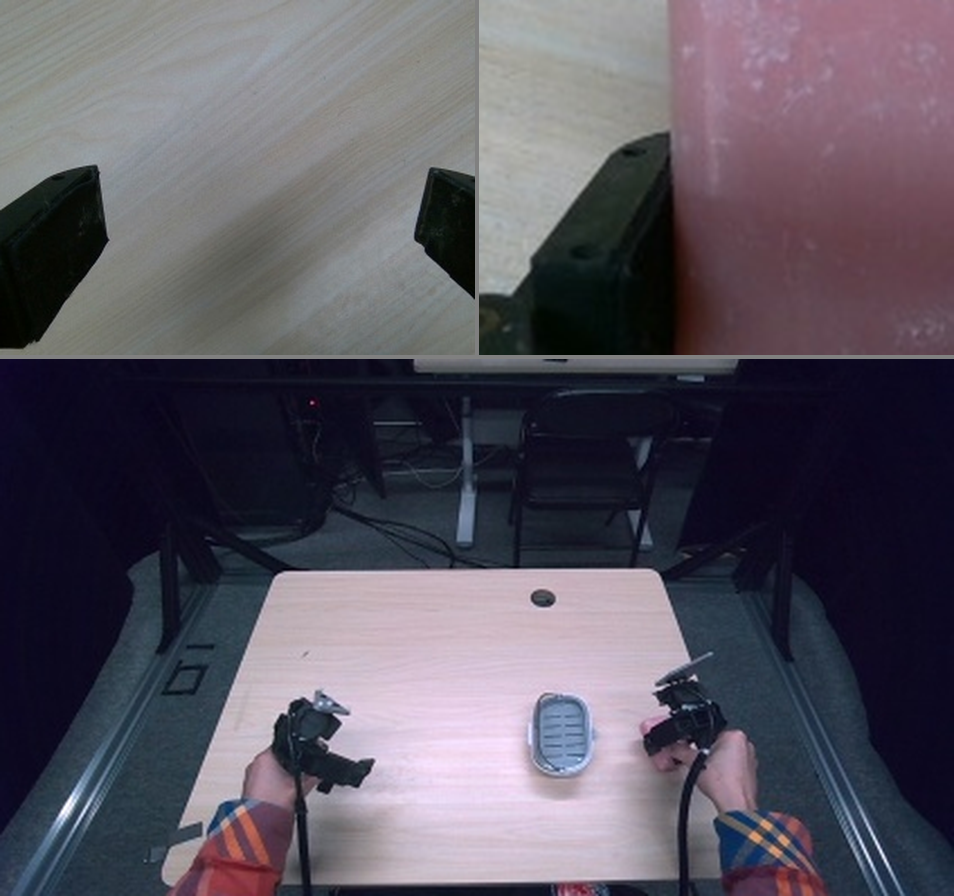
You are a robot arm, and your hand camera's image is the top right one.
- Of point (x=528, y=151) and point (x=716, y=308), which sits deeper in the scene? Tell me briefly.
- Point (x=528, y=151), I'd say.
- Calculate the distance from the pink soap bar at (x=904, y=206) to point (x=863, y=38). Tell me briefly.
- Approximately 1.8 centimetres.
- Work out how far the pink soap bar at (x=904, y=206) is from the camera's viewpoint. Tell me briefly.
- 7.5 centimetres from the camera.
- Which is further off, point (x=555, y=206) or point (x=812, y=134)? Tell me briefly.
- Point (x=555, y=206) is the more distant one.
- Tell me the distance between the camera and point (x=573, y=80). Tell me briefly.
- Close to 13.2 centimetres.
- What depth does the camera see point (x=747, y=244) at? Tell me briefly.
- The depth is 7.8 centimetres.
